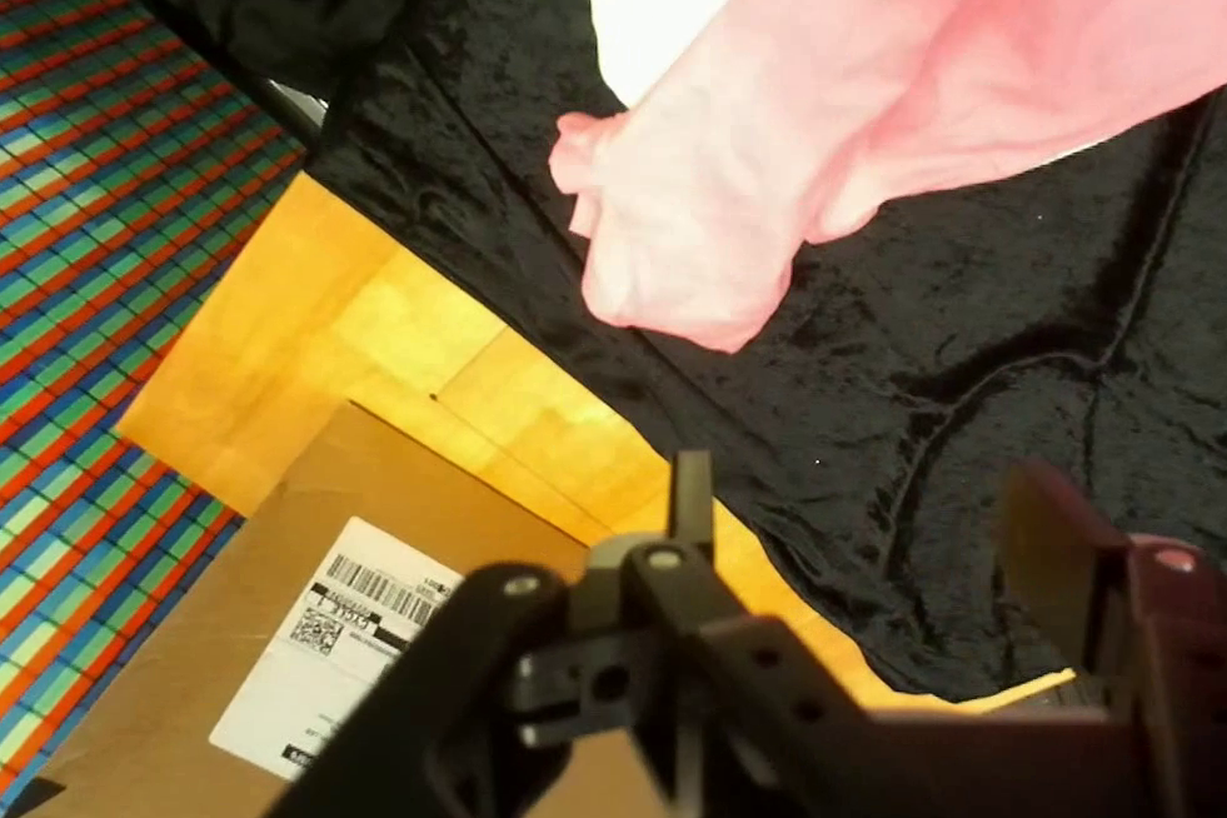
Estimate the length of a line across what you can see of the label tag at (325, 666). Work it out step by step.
Actual size ≈ 15.6 cm
Endpoints: (259, 765), (408, 545)
Apparent size = √((408 − 259)² + (765 − 545)²) = 266 px
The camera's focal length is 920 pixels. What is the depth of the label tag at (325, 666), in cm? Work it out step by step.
Distance from the camera = focal length × actual size ÷ apparent size = 920 × 15.6 ÷ 266 = 54.0 cm
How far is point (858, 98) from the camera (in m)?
0.400
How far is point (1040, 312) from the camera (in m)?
0.498
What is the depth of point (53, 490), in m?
0.919
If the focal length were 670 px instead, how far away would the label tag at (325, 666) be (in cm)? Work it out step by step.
Distance from the camera = focal length × actual size ÷ apparent size = 670 × 15.6 ÷ 266 = 39.3 cm
